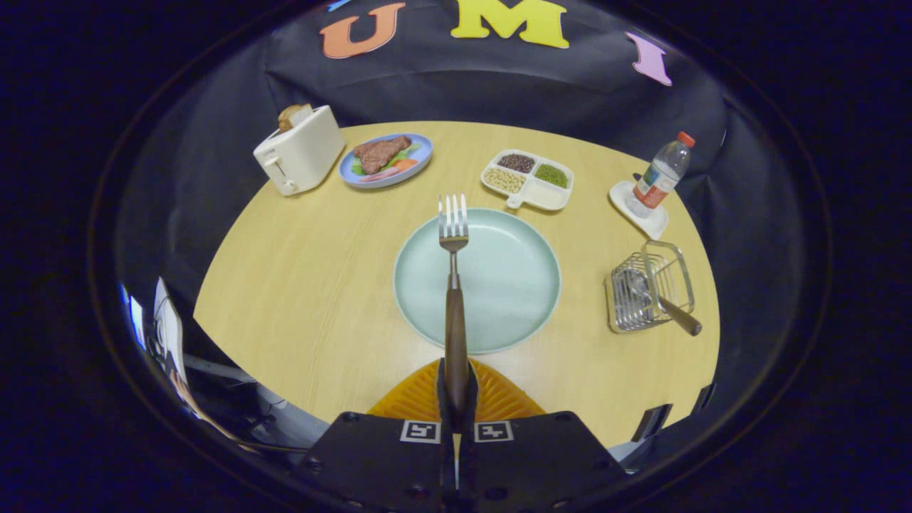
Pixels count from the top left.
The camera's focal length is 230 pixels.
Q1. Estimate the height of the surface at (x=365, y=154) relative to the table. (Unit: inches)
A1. 1.7 inches

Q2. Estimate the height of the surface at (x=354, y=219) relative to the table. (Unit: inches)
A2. 0.0 inches

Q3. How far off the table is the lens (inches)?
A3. 10.7 inches

